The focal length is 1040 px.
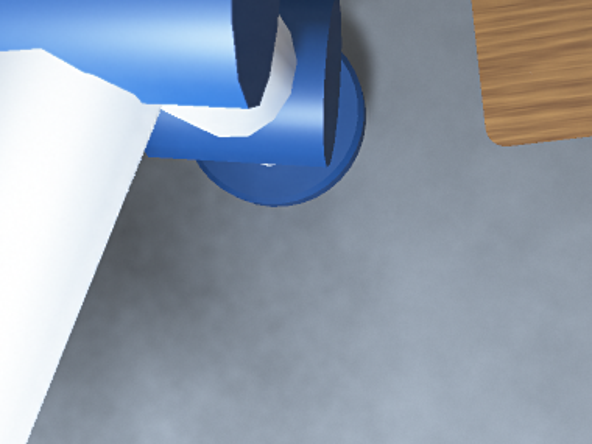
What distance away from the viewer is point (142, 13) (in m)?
0.297

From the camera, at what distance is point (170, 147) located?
0.594 meters

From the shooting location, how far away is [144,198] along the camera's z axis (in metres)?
0.774

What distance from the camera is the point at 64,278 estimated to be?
1.135 ft

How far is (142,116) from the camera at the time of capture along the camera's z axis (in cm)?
33.9

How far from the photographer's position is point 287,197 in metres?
0.727

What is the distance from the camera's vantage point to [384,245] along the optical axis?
2.465ft

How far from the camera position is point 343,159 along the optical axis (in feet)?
2.374
